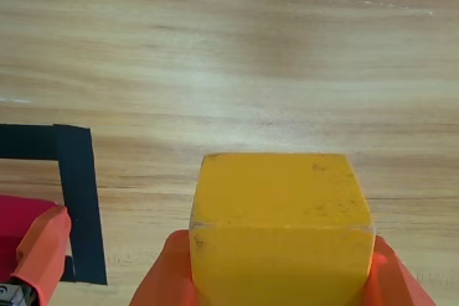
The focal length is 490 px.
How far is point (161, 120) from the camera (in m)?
0.26
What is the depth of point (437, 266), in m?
0.29
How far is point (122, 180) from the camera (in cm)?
27.2
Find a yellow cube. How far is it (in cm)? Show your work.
Location: (282, 232)
Opposite edges: (191, 252), (371, 252)
Span in pixels = 371 - 191 = 180 px
Actual span ≈ 4.3 cm
Distance = focal length * actual span / span in pixels = 490 * 4.3 / 180 = 11.7 cm
